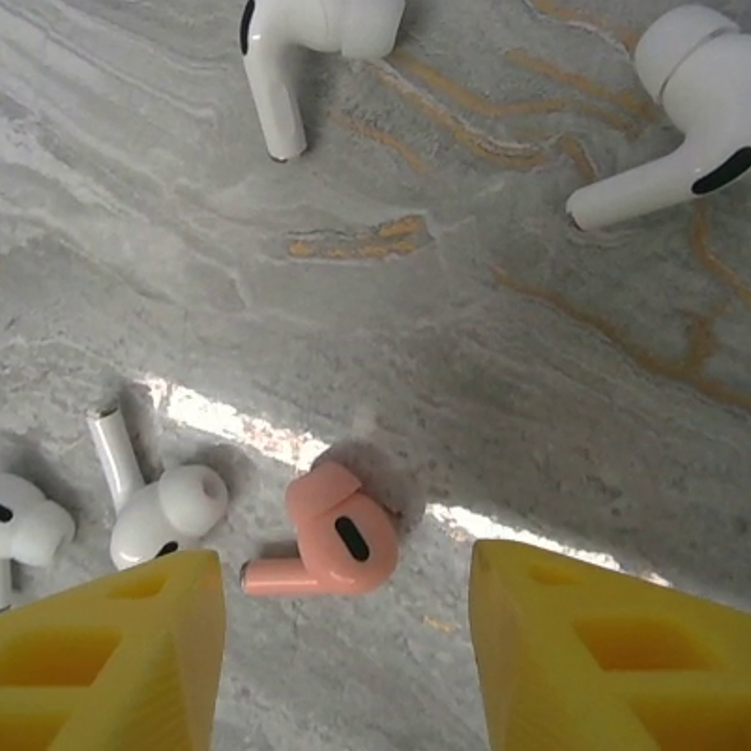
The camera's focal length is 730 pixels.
Lining the jaws up with the white earbud at (740, 94) requires a translation of 0.046 m right and 0.058 m up.
Along where the gripper points, the separation between its tips and the white earbud at (740, 94) is 0.018 m.
From the fingertips, the distance to the coral earbud at (345, 530) comes to 0.025 m.
